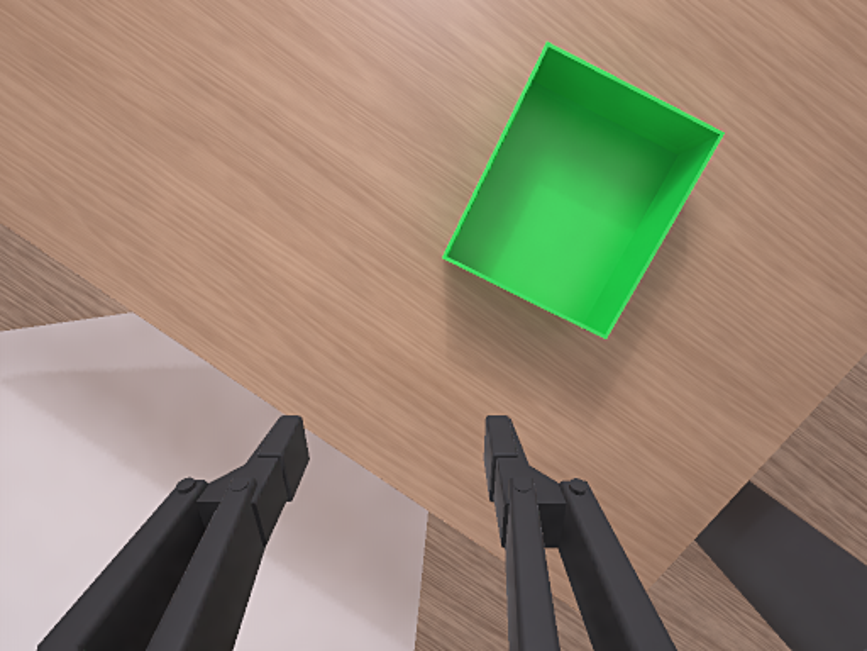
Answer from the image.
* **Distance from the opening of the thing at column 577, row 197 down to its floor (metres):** 0.037 metres
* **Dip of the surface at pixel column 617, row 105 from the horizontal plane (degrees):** 90°
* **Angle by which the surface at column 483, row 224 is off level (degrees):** 0°
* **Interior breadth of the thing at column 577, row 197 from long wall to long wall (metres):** 0.095 metres
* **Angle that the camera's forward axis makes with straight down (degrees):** 9°
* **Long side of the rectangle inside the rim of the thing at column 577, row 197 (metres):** 0.112 metres
